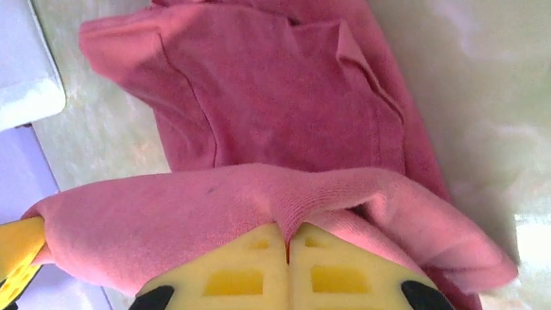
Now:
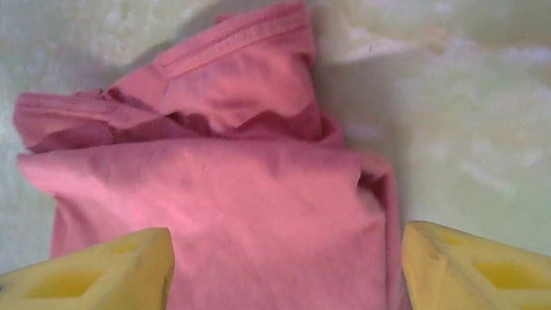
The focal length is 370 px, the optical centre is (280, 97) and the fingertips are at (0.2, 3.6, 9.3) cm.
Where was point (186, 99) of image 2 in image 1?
out of view
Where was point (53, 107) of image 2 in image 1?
[108, 26]
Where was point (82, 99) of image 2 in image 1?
[131, 15]
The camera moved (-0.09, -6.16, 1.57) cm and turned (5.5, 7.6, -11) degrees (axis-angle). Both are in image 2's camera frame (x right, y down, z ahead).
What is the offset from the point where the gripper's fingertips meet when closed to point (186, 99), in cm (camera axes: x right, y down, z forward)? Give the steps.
Same point in image 1: out of view, so can't triangulate
Depth ~ 18.4 cm
Right of the camera = (x - centre x) * depth / focal length = (186 - 280) * 18.4 / 370 = -4.7 cm
Down from the camera = (y - centre y) * depth / focal length = (99 - 97) * 18.4 / 370 = 0.1 cm
From the fingertips = (right, down, depth) - fingertips = (-4.7, 0.1, 18.4) - (0.2, 3.6, 9.3) = (-4.9, -3.5, 9.1) cm
Would closing now pinch that exact spot? no
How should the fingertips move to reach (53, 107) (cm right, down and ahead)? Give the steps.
Same point in image 1: (108, 26)
Lens distortion: small
Without the rotation = (108, 26) rotated by (-5.5, -7.6, 11) degrees = (63, 21)
Disparity in y = 21 - 107 = -86 px
Pixels from centre = 21 - 97 = -76 px
Depth = (focal length * move down - pixels from centre * move ahead) / disparity = (370 * (-6.16) - (-76) * 1.57) / (-86) = (-2279.2 - (-119.32)) / (-86) = -2159.88 / (-86) = 25.1 cm
Right of the camera ~ -15.6 cm
Down from the camera ~ 0.6 cm
From the fingertips = (right, down, depth) - fingertips = (-15.6, 0.6, 25.1) - (0.2, 3.6, 9.3) = (-15.8, -3.0, 15.8) cm
Would closing now pinch that exact spot? no
